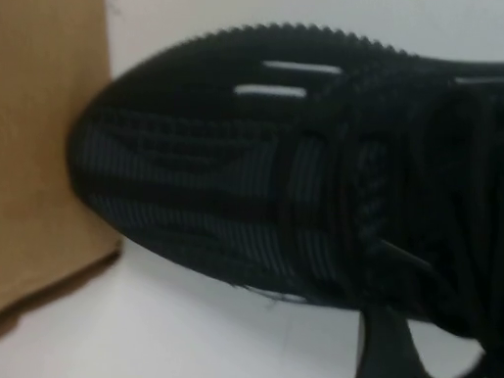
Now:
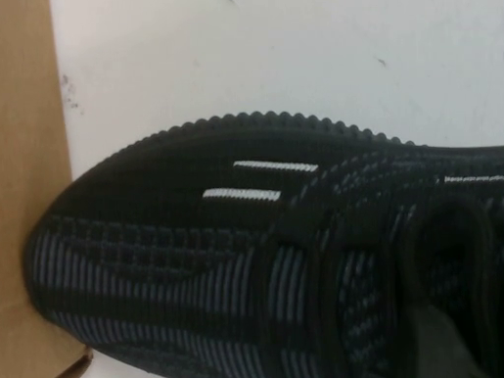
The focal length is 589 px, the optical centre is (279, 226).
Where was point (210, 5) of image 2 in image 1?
out of view
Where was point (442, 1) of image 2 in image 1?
out of view
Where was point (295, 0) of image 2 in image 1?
out of view
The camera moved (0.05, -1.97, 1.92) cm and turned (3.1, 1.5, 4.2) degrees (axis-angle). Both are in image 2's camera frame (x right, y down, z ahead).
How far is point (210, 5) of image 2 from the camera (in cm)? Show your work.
Match in image 1: out of view, so can't triangulate
Estimated depth ≈ 20.8 cm
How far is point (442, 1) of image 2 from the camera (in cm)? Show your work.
Match in image 1: out of view, so can't triangulate
Estimated depth ≈ 19.1 cm
